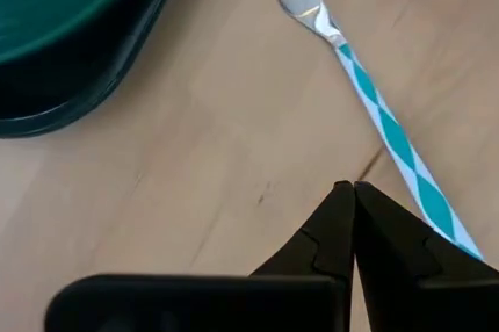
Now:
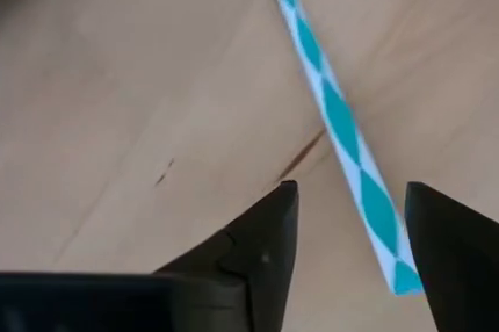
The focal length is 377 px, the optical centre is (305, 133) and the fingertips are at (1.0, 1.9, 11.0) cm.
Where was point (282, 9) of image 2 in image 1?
[341, 60]
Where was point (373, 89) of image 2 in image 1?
[418, 112]
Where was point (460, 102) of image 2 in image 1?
[488, 114]
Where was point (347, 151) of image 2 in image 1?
[404, 160]
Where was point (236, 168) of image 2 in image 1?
[318, 184]
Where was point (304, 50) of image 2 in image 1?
[361, 88]
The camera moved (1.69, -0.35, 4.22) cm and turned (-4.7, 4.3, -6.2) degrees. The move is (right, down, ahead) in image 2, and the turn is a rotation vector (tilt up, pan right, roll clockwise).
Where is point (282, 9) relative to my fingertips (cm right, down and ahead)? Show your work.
In image 1: (341, 60)
Lens distortion: small
Corrected for the turn = (341, 60) rotated by (4.7, -4.3, 6.2) degrees = (323, 31)
Shift in x = 323 - 282 = 41 px
Pixels from centre = 323 - 305 = 18 px
Depth = (focal length * move right - pixels from centre * move ahead) / shift = (377 * 1.69 - 18 * 4.22) / 41 = (637.13 - 75.96) / 41 = 561.17 / 41 = 13.7 cm
Right of the camera = (x - centre x) * depth / focal length = (282 - 305) * 13.7 / 377 = -0.8 cm
Down from the camera = (y - centre y) * depth / focal length = (9 - 133) * 13.7 / 377 = -4.5 cm
Offset = (right, down, depth) - fingertips = (-0.8, -4.5, 13.7) - (1.0, 1.9, 11.0) = (-1.8, -6.4, 2.7) cm
Would closing now pinch that exact spot? no
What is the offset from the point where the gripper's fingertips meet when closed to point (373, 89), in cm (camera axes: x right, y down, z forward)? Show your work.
In image 1: (418, 112)
Lens distortion: small
Corrected for the turn = (418, 112) rotated by (4.7, -4.3, 6.2) degrees = (392, 92)
Shift in x = 392 - 373 = 19 px
Pixels from centre = 392 - 305 = 87 px
Depth = (focal length * move right - pixels from centre * move ahead) / shift = (377 * 1.69 - 87 * 4.22) / 19 = (637.13 - 367.14) / 19 = 269.99 / 19 = 14.2 cm
Right of the camera = (x - centre x) * depth / focal length = (373 - 305) * 14.2 / 377 = 2.6 cm
Down from the camera = (y - centre y) * depth / focal length = (89 - 133) * 14.2 / 377 = -1.7 cm
Offset = (right, down, depth) - fingertips = (2.6, -1.7, 14.2) - (1.0, 1.9, 11.0) = (1.6, -3.6, 3.2) cm
Would closing now pinch that exact spot? no
